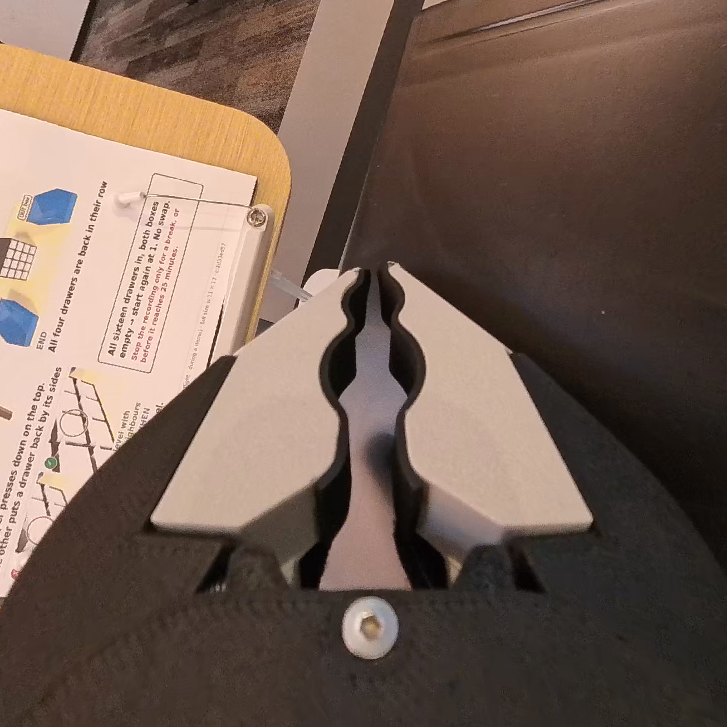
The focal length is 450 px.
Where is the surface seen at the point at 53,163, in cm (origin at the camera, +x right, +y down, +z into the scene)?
(-19.6, -12.9, 27.7)

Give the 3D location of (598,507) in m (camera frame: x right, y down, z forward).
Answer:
(0.034, 0.020, 0.067)

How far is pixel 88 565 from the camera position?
0.063 meters

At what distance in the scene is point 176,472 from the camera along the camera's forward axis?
0.073 m

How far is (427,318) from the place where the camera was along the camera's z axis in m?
0.105

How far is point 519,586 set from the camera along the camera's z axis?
6.2cm

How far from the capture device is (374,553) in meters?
0.202

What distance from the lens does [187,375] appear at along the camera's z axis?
0.939 ft

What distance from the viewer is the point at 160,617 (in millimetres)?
54

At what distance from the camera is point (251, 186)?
289 mm

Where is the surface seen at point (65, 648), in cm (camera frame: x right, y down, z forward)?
(-3.4, 3.2, 5.5)

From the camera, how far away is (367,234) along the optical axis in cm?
16.6
